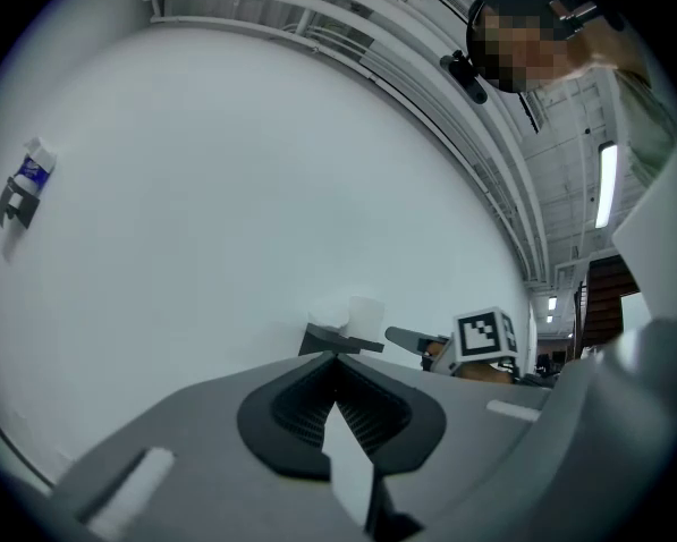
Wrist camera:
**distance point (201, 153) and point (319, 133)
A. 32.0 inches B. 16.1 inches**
B

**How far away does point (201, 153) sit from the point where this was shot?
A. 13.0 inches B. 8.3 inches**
A

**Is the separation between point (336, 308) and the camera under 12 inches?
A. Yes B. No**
B

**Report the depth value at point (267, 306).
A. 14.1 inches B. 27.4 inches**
A

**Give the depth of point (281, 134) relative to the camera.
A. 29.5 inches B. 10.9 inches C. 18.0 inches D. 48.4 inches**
C

